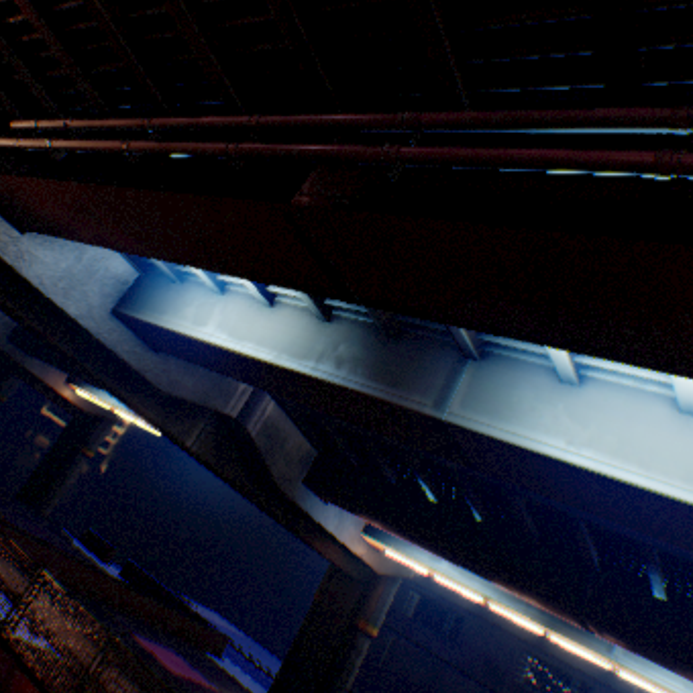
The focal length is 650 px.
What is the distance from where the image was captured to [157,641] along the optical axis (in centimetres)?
2896

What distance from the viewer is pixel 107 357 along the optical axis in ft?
64.7

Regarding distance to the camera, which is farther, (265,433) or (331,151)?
(265,433)

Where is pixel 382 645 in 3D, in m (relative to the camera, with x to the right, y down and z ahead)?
(2.04, 17.56, 43.39)

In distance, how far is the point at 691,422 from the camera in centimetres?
977

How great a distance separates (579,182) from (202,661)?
100 feet

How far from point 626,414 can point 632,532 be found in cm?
785

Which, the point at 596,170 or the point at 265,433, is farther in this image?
the point at 265,433

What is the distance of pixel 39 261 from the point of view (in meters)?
15.9

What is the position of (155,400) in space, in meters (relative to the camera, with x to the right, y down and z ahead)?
(-6.21, 1.57, 21.52)

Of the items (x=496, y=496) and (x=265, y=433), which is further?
(x=265, y=433)

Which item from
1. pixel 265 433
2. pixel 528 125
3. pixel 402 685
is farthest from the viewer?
pixel 402 685

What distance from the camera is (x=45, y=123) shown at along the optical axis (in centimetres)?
1195

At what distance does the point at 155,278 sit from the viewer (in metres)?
17.8

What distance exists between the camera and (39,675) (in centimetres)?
1229

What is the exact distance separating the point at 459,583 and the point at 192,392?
1379 cm

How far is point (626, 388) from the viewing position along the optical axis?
10.4m

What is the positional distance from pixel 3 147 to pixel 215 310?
5.90 m

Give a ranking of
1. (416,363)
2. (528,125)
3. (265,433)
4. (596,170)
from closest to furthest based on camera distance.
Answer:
(596,170) → (528,125) → (416,363) → (265,433)

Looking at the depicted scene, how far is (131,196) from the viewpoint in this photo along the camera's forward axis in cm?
996

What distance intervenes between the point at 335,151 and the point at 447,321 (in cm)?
255

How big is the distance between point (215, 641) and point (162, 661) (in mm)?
10434

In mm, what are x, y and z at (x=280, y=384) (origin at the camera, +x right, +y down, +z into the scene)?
(-1552, 737, 15294)
